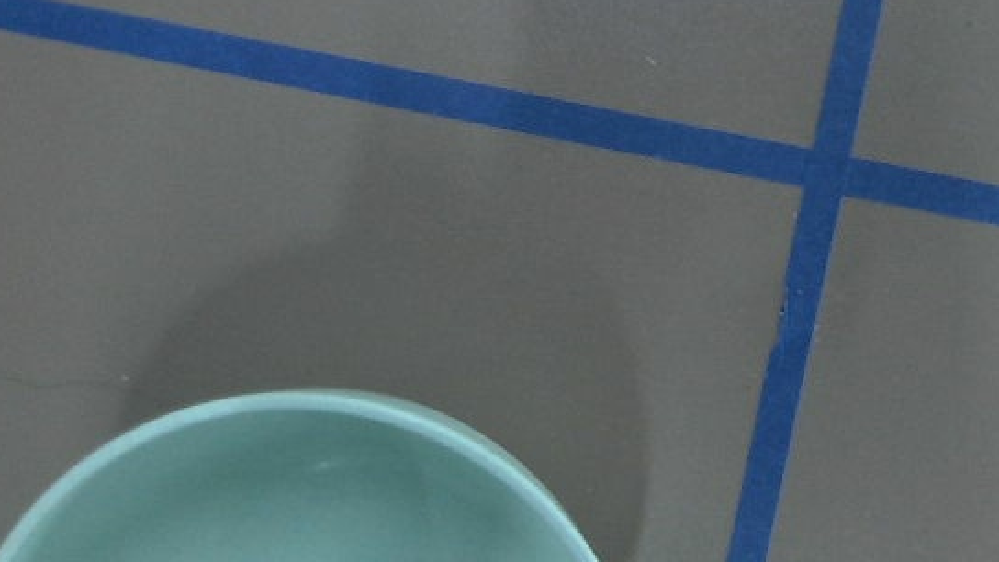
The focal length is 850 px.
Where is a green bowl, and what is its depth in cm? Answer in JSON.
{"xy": [318, 520], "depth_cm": 21.1}
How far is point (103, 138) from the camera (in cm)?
21.7
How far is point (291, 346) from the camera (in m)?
0.22
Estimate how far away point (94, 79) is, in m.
0.22
